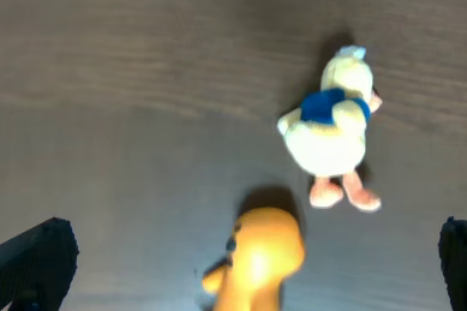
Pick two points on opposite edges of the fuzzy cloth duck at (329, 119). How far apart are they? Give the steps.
Physical span ~ 14.0 cm
Opposite edges: (328, 206), (330, 60)
Apparent span = sqrt((330 - 328)**2 + (206 - 60)**2) = 146 px
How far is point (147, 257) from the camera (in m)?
0.388
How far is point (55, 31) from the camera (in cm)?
42.7
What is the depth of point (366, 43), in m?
0.410
